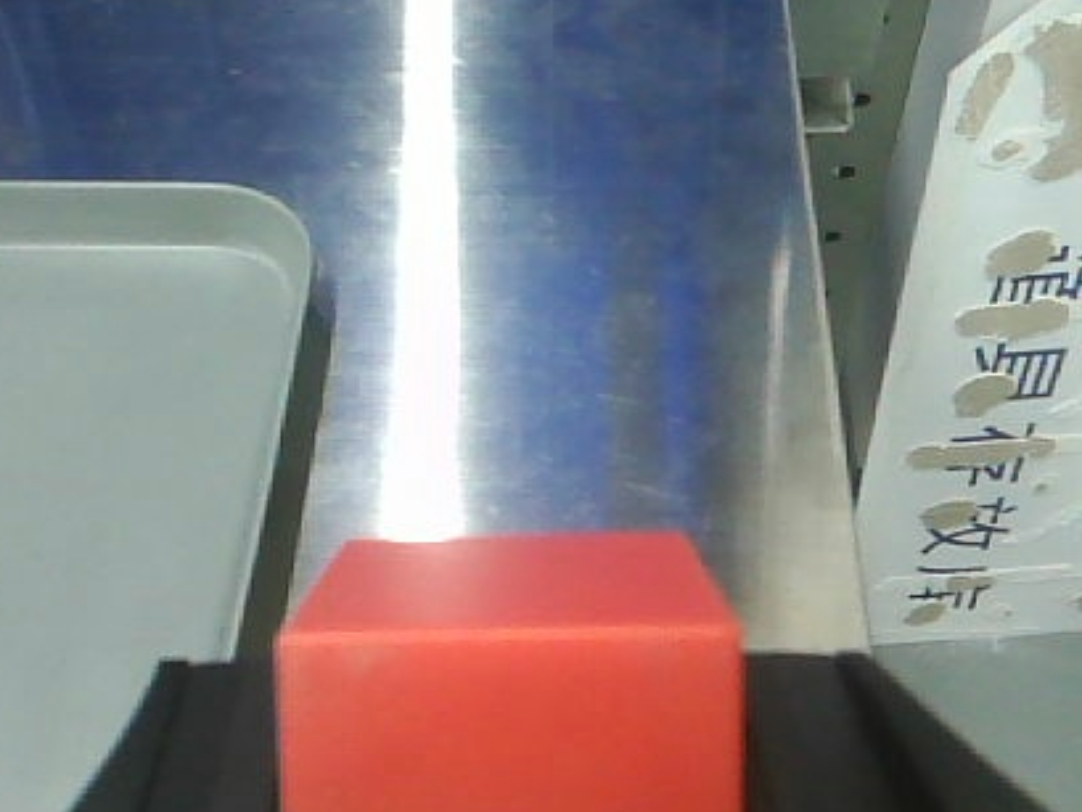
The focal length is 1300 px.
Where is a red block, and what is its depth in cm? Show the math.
Pixel: (514, 707)
Edges: (281, 802), (739, 802)
Size in the image = 739 - 281 = 458 px
True size ≈ 3.3 cm
Depth = focal length * true size / size in the image = 1300 * 3.3 / 458 = 9.4 cm
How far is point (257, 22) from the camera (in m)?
0.451
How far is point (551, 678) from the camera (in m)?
0.092
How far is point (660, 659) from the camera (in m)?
0.092
